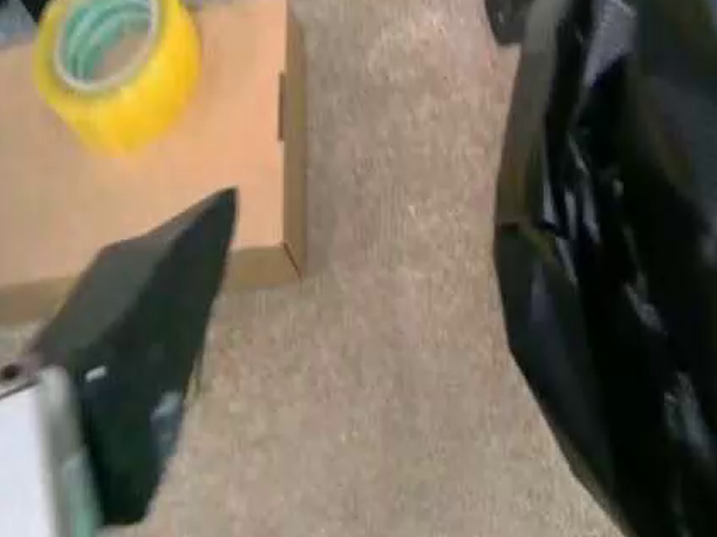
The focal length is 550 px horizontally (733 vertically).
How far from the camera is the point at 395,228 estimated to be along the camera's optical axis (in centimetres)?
45.1

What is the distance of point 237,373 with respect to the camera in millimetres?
435

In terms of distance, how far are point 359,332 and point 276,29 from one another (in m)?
0.202

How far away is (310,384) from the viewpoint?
0.425 meters

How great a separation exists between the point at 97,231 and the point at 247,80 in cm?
14.3

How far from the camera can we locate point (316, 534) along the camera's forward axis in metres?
0.394

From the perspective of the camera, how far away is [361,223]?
18.03 inches

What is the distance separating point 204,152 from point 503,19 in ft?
0.907

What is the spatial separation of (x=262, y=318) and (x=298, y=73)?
16.5 centimetres

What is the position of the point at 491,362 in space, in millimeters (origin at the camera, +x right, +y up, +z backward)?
(100, -52, -408)

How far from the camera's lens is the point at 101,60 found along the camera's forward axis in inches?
18.40

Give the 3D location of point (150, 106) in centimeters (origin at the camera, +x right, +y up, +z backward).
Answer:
(-16.1, 9.4, -42.9)

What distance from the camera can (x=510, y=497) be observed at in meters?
0.382

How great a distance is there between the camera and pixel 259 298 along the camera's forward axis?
450 mm

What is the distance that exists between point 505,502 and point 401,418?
8.3 cm

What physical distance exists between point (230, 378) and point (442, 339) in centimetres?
16.5

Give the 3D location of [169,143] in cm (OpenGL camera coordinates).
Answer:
(-14.9, 7.4, -44.0)

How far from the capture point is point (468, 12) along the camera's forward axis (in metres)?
0.498
